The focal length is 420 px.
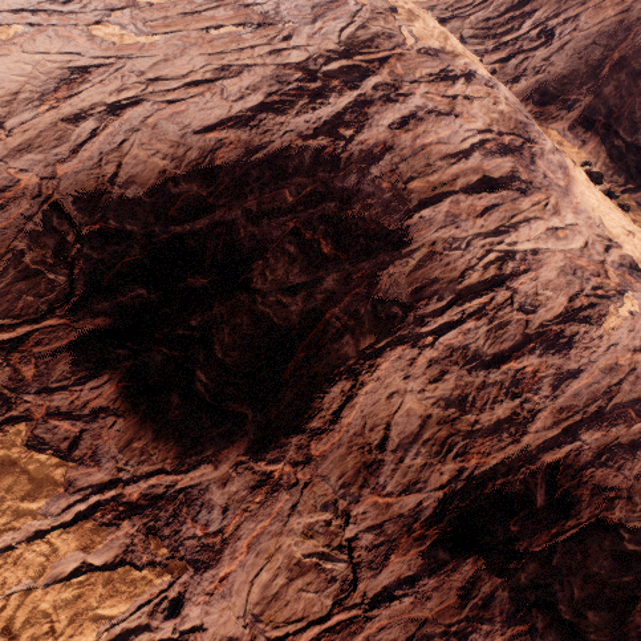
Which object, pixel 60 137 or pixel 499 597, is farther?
pixel 60 137

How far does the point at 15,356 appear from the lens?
322cm

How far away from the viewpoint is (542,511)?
9.63 feet

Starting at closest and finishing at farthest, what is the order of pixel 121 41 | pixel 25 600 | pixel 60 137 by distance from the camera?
pixel 25 600
pixel 60 137
pixel 121 41

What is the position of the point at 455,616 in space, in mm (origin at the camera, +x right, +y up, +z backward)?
(943, -2042, -2980)

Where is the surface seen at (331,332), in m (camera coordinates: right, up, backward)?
(0.09, -0.09, -3.50)

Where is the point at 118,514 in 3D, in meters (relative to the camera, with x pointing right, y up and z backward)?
(-1.44, -1.39, -3.18)

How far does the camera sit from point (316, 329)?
352 cm

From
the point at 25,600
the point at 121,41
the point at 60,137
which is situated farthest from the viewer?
the point at 121,41

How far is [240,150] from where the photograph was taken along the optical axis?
11.7 ft

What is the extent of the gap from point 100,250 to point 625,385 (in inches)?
161

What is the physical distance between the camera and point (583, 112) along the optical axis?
20.5 feet

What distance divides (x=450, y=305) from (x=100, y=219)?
288 cm

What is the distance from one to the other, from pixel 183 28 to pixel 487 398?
4452mm

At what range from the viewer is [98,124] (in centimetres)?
358

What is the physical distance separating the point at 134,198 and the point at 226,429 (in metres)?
2.00

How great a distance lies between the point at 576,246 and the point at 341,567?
10.3 feet

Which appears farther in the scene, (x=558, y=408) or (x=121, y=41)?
(x=121, y=41)

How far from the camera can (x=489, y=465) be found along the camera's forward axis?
3016 millimetres

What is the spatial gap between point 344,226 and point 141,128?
1.90 m

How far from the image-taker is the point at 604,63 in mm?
6225

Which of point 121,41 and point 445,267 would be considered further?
point 121,41

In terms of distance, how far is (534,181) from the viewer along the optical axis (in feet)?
12.1
